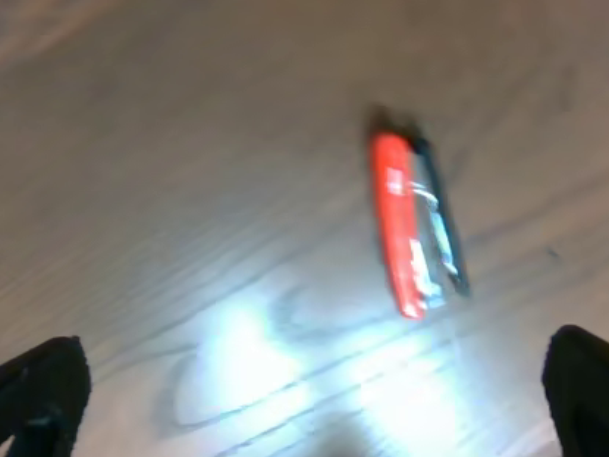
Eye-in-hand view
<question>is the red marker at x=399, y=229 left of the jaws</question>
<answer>no</answer>
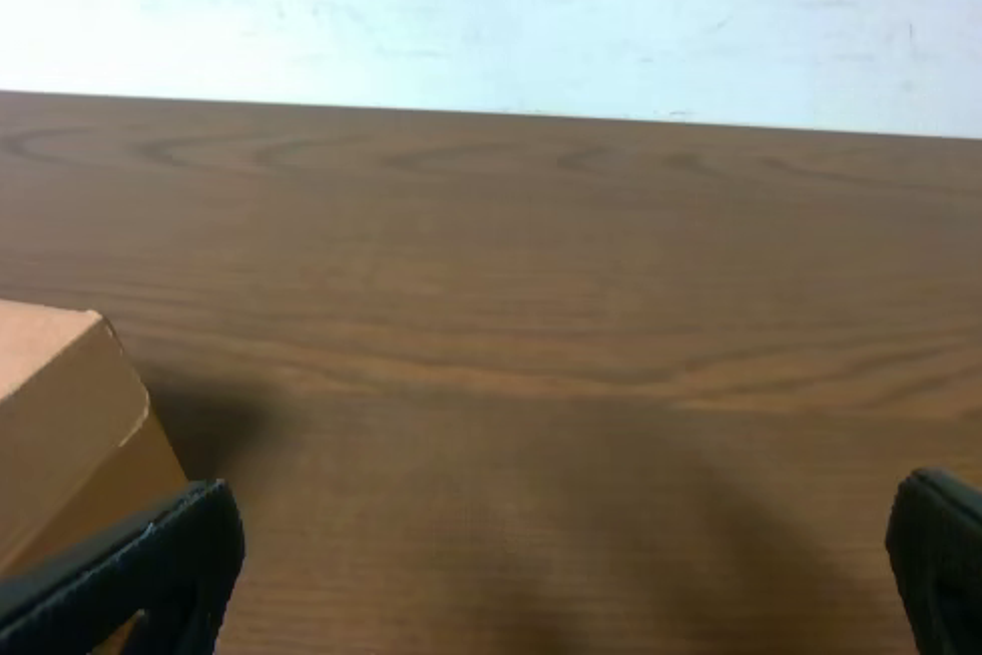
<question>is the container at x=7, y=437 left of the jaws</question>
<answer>yes</answer>
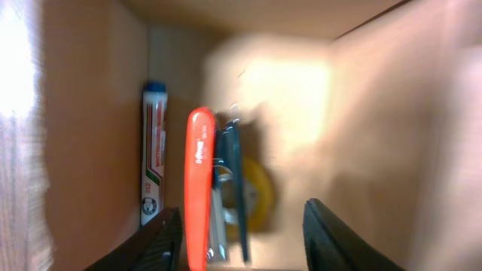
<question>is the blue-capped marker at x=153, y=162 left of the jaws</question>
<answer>yes</answer>
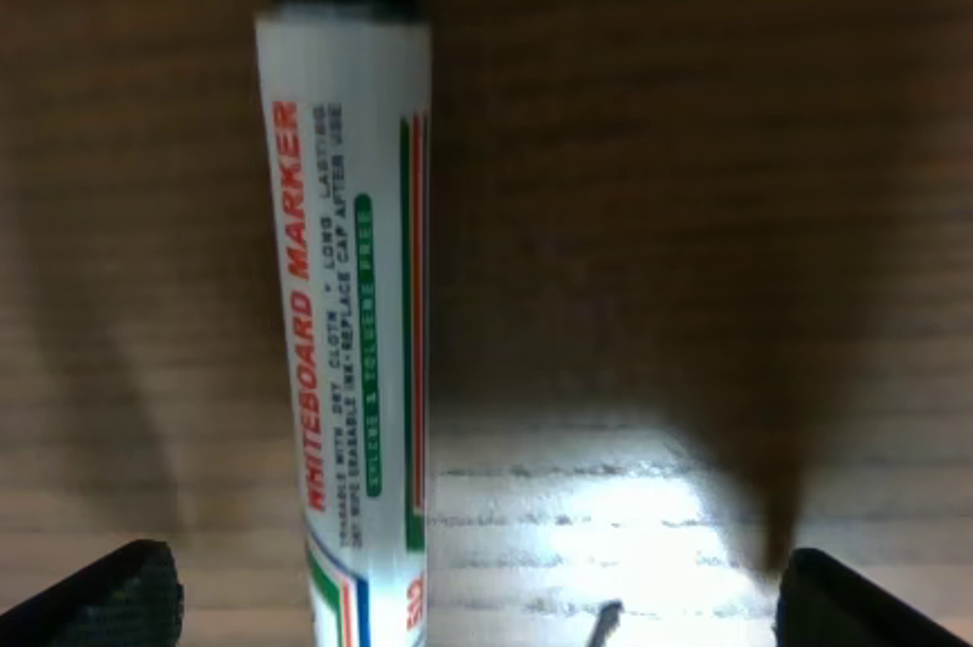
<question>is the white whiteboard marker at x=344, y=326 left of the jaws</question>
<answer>yes</answer>
